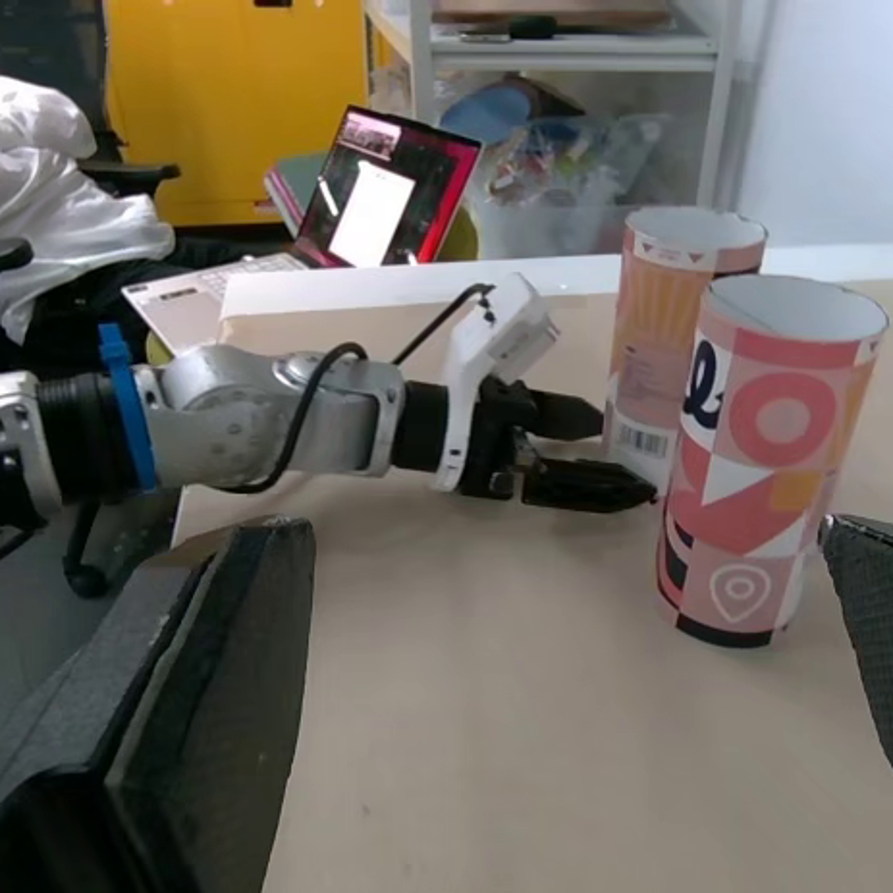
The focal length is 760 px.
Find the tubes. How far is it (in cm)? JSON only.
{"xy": [768, 465], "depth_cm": 29.1}
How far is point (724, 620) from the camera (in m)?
0.332
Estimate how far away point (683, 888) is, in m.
0.245
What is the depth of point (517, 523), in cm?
40.3
